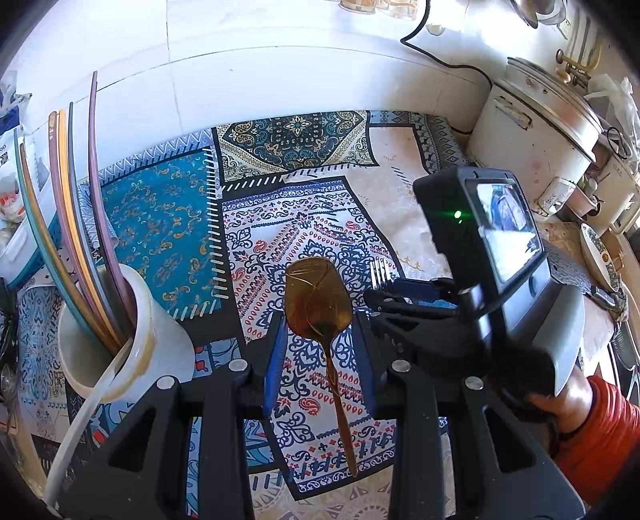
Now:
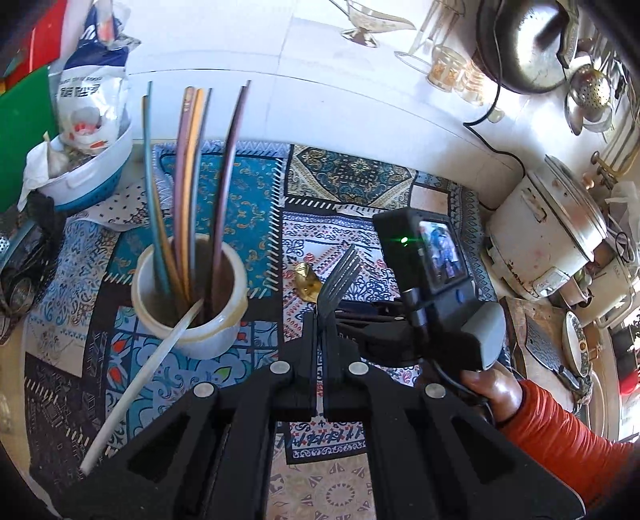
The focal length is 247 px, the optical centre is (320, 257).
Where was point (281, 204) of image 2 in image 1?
[218, 196]
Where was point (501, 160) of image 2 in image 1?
[459, 75]
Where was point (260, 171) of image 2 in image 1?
[191, 168]
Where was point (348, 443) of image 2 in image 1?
[363, 461]
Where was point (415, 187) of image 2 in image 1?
[372, 129]
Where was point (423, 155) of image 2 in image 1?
[368, 91]
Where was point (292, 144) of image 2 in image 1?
[213, 127]
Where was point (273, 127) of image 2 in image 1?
[188, 118]
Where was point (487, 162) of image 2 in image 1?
[445, 81]
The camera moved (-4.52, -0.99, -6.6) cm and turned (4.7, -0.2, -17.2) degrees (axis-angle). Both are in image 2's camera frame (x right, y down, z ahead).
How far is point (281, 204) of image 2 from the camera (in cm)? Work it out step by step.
In image 1: (218, 196)
Lens distortion: too large to triangulate
Depth by eye ≈ 36.3 cm
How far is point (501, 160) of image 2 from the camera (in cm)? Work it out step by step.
In image 1: (459, 75)
Lens distortion: too large to triangulate
Depth by eye ≈ 39.9 cm
